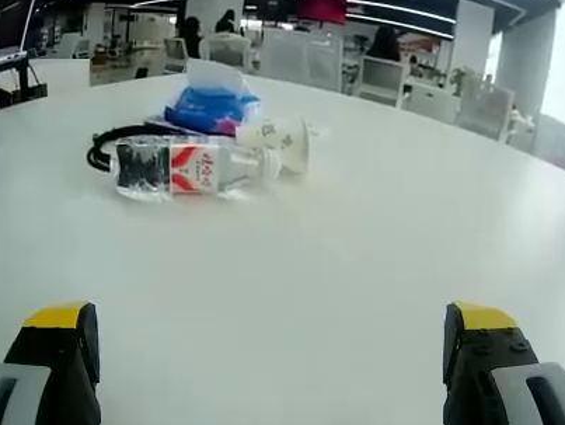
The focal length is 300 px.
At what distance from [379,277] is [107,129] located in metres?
0.47

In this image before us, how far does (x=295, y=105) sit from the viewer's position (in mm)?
732

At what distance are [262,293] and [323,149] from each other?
31.7cm

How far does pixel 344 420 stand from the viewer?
0.425ft

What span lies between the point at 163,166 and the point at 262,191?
11.3cm

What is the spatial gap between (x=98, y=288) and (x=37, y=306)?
0.167 ft

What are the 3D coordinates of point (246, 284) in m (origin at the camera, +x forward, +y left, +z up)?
(0.211, 0.026, -0.052)

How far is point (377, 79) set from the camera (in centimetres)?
247.8

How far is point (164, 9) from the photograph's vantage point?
12.901 feet

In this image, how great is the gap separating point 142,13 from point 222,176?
5482 millimetres

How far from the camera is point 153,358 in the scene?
145mm

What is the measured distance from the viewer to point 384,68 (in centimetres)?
240.4

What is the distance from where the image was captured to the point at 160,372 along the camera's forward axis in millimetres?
139

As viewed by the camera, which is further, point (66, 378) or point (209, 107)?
point (209, 107)

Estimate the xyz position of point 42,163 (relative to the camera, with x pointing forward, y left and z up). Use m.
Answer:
(0.303, 0.324, 0.055)

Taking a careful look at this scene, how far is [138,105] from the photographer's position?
579 millimetres

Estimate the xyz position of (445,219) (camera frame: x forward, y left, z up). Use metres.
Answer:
(0.327, -0.199, -0.014)

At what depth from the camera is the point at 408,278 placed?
0.23 m

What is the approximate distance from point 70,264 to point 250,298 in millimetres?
141

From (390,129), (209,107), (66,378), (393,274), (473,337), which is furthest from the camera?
(390,129)

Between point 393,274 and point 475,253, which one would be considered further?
point 475,253

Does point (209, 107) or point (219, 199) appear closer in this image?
point (219, 199)

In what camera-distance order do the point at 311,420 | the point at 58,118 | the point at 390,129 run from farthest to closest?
1. the point at 390,129
2. the point at 58,118
3. the point at 311,420
